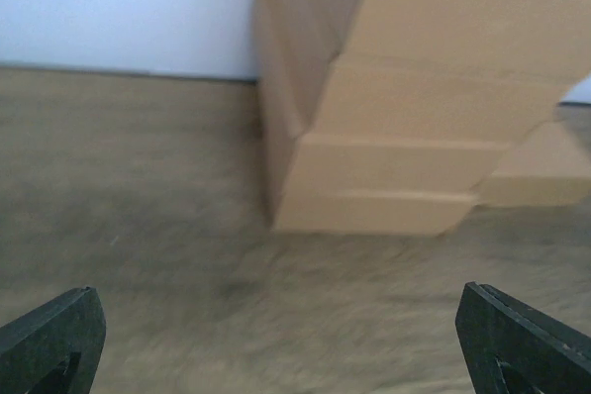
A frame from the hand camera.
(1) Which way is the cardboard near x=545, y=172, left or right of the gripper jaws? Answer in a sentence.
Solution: Aligning the TCP with the cardboard near x=545, y=172 requires a shift to the right.
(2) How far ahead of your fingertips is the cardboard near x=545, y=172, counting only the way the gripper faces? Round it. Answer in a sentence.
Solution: Ignoring sideways offset, the cardboard near x=545, y=172 is ahead of the fingertips along the gripper's axis by 30 centimeters.
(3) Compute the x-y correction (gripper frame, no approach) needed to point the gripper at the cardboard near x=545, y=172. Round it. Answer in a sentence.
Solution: The in-plane displacement from the gripper axis to the cardboard near x=545, y=172 amounts to 29 centimeters right and 11 centimeters down.
